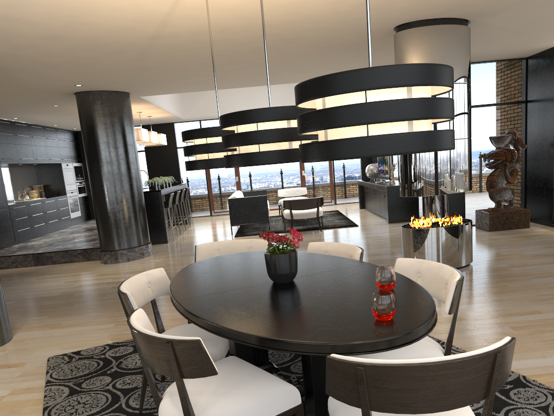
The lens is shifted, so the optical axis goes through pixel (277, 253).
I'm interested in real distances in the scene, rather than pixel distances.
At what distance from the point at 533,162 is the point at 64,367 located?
772cm

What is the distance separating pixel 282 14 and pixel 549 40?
4.50 m

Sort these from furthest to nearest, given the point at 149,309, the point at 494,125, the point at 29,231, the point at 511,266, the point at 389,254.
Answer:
the point at 29,231, the point at 494,125, the point at 389,254, the point at 511,266, the point at 149,309

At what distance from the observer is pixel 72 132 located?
13.1 metres

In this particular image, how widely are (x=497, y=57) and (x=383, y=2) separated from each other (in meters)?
4.36

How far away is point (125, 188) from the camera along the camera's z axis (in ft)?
25.7

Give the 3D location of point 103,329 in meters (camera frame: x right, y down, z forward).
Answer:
(-1.67, 0.72, 4.58)

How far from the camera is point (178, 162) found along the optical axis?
13729 millimetres

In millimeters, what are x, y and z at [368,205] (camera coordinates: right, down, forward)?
(2252, -1197, 11726)

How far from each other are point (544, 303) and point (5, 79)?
6.64m

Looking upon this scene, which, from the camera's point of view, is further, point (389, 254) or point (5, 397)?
point (389, 254)

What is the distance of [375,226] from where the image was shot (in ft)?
30.6

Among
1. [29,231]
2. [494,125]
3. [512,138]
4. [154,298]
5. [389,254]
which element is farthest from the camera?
[29,231]

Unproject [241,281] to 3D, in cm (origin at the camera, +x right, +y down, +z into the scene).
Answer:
(-21, 16, 275)

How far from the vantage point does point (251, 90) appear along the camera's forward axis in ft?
42.2

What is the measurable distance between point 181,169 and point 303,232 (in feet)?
19.3

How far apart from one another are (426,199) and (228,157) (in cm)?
381

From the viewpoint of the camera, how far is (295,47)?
5723mm

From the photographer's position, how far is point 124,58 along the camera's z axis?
553 centimetres

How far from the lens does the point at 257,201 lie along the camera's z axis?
985 centimetres

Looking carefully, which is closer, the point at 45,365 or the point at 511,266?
the point at 45,365

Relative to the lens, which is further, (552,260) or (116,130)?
(116,130)

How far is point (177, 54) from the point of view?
5571 millimetres
